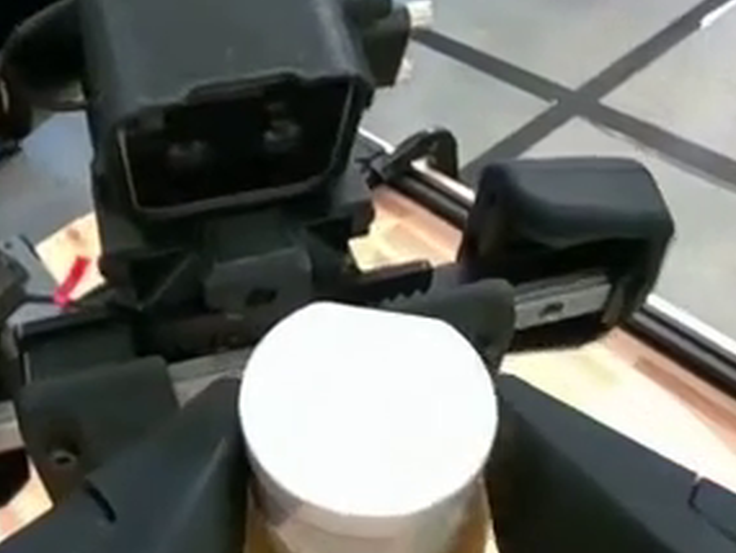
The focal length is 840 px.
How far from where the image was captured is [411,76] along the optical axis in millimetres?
2421

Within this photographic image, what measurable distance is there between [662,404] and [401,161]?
303 mm

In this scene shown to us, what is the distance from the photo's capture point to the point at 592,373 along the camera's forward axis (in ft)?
1.960

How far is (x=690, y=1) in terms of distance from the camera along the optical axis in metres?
2.482

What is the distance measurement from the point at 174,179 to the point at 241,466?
0.256 feet

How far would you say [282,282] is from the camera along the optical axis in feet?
0.580

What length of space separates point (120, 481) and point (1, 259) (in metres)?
0.522

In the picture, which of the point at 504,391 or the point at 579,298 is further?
the point at 579,298

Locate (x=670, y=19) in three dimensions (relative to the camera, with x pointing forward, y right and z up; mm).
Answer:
(2435, 847, 725)

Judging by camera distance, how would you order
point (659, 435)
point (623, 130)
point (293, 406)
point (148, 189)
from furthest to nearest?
point (623, 130) > point (659, 435) > point (148, 189) > point (293, 406)

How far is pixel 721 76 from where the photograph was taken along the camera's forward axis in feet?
7.304

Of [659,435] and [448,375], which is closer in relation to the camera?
[448,375]

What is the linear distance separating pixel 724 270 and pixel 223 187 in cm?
177.9

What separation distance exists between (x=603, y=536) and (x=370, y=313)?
0.113 ft

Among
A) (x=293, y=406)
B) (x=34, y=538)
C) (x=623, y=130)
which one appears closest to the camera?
(x=34, y=538)

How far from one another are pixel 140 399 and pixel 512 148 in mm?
2046

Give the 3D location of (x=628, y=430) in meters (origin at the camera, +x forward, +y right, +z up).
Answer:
(0.564, 0.169, -0.101)

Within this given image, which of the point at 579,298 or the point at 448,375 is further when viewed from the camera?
the point at 579,298

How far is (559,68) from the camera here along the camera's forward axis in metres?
2.344

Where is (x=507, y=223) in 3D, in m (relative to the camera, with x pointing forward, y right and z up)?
(0.184, 0.029, 0.011)

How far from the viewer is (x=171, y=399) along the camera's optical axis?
6.16 inches

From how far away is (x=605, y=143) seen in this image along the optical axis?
2.101 meters

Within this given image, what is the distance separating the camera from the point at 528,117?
221.6 cm
